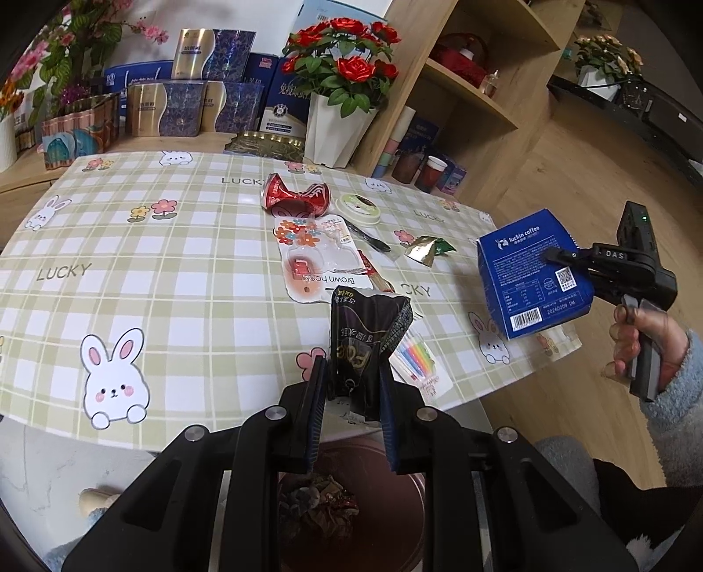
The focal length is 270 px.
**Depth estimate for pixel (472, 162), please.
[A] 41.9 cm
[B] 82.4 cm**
B

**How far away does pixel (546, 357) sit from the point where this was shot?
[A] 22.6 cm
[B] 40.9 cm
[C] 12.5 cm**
B

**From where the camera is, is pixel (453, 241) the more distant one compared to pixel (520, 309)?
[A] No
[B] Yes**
B

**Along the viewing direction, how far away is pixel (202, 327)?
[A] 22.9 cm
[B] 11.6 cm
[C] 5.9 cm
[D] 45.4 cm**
A

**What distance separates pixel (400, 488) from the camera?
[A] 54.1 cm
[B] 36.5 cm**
B

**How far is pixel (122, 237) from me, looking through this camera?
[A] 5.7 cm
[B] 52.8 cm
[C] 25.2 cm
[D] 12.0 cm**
C

